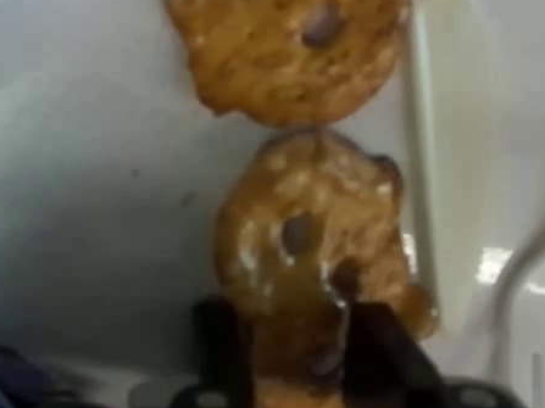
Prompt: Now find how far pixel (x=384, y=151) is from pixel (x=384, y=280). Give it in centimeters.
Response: Best guess: 2.5 cm.

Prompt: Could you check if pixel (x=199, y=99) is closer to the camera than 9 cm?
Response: No.

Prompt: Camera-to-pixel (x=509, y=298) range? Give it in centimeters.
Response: About 19.4 cm.

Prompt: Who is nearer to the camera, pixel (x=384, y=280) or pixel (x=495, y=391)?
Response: Pixel (x=495, y=391).

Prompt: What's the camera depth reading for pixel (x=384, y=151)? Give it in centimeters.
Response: Estimated at 17.7 cm.

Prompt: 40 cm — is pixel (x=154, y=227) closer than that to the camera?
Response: Yes.

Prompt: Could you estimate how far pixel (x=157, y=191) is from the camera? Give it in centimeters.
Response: It's roughly 16.4 cm from the lens.

